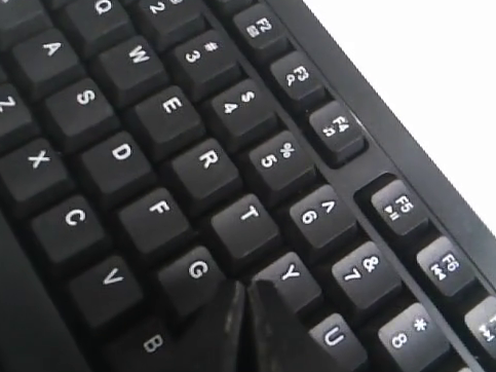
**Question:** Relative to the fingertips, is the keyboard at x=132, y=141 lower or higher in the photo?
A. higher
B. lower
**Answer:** A

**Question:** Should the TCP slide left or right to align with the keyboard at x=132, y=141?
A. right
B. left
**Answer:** B

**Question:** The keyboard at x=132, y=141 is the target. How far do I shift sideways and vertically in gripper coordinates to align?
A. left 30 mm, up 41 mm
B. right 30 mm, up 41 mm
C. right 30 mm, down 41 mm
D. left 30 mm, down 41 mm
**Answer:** A

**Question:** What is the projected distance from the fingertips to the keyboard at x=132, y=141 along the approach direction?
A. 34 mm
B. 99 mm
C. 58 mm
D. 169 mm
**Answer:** A

